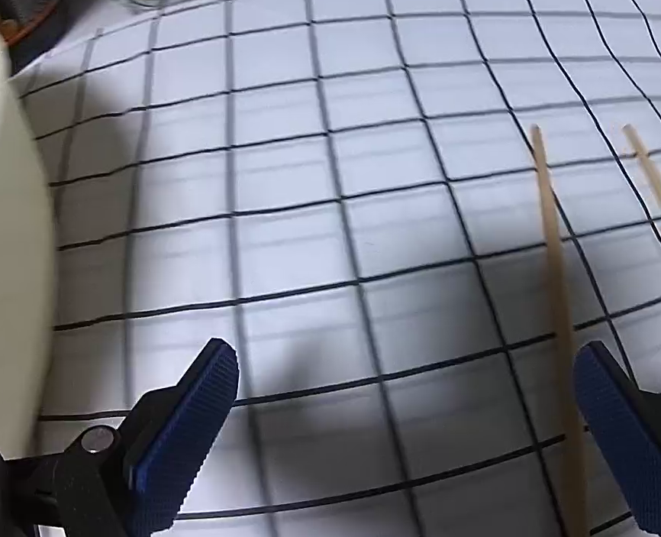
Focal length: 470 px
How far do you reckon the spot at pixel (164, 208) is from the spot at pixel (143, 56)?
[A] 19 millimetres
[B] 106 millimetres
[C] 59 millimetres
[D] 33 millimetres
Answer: [B] 106 millimetres
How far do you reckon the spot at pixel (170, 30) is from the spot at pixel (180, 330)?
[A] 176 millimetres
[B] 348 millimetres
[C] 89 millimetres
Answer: [A] 176 millimetres
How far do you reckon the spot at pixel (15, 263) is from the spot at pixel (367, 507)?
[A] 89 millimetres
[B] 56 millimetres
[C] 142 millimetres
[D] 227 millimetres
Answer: [C] 142 millimetres
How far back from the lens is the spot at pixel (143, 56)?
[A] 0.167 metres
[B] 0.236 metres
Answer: [B] 0.236 metres
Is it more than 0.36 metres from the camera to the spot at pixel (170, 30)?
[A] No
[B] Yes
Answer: [A] No
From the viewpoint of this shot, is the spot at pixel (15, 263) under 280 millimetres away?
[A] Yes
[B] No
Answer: [A] Yes
